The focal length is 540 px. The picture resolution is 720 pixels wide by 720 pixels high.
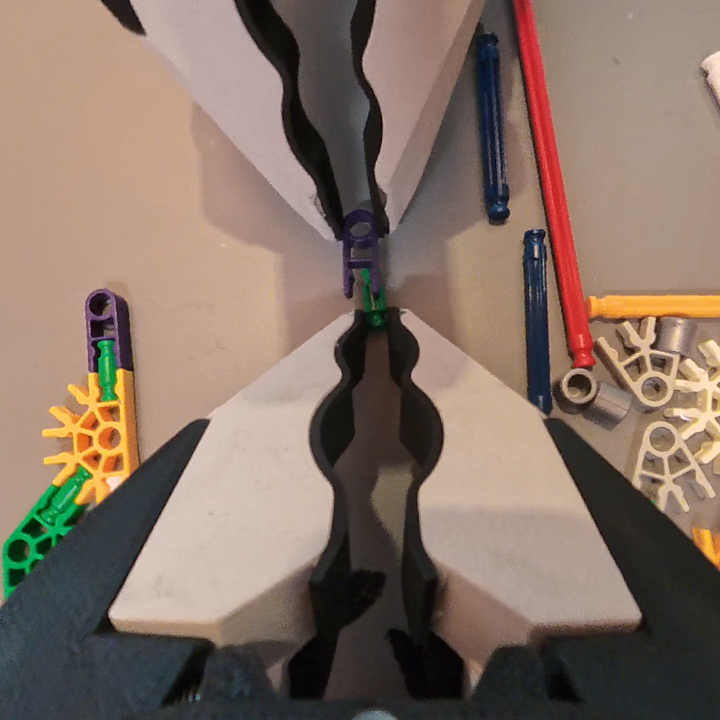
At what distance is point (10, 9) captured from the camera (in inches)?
7.00

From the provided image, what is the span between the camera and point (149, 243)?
163 mm

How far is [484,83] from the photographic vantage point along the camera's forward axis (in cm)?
15.7

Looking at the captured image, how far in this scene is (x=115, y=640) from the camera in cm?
6.2

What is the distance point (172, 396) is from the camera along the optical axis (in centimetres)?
15.6

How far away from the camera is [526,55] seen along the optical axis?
0.157 m

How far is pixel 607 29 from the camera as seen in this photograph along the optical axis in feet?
0.529

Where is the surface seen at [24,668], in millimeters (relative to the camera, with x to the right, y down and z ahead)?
(-37, 34, 59)

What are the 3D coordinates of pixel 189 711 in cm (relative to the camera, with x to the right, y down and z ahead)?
(-1.6, 3.4, 5.1)

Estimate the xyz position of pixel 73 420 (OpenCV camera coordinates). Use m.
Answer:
(-0.079, 0.017, 0.151)

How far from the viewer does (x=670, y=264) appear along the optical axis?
150 millimetres

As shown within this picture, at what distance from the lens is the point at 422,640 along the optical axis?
0.135m
